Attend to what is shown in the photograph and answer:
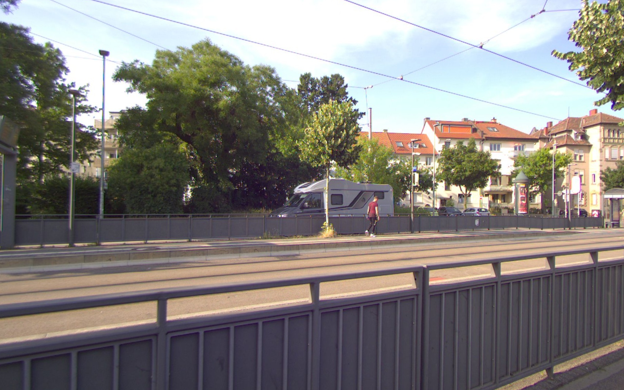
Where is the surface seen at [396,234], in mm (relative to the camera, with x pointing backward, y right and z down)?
(-14635, 3437, 1540)

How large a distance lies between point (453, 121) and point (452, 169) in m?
15.8

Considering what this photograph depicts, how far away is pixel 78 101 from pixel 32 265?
31.0m

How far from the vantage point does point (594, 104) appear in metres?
7.12

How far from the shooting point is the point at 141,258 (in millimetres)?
9461

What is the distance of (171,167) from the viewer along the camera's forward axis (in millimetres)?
20952

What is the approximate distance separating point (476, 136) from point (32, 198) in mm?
62163

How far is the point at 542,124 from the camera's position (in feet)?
227

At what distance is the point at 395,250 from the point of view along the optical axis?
12.2m

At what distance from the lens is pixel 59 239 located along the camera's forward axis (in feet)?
35.8

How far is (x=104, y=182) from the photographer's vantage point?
58.4 ft

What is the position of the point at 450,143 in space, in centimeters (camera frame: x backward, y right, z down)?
(-6200, 2400, -862)

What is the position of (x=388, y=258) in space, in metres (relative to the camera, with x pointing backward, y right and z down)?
(-10.30, 2.19, 1.77)

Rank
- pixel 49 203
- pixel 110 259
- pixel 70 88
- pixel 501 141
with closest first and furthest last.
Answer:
pixel 110 259 < pixel 70 88 < pixel 49 203 < pixel 501 141

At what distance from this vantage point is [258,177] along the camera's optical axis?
28.8m

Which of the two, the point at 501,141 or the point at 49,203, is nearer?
the point at 49,203

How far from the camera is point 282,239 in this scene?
12.2 meters

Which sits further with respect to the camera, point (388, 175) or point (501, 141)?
point (501, 141)

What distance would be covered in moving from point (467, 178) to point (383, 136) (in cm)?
1753

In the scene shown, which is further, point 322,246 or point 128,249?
point 322,246

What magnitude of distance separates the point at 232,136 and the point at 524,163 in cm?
4625

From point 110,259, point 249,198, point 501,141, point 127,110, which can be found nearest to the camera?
point 110,259

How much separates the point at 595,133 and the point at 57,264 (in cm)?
7869
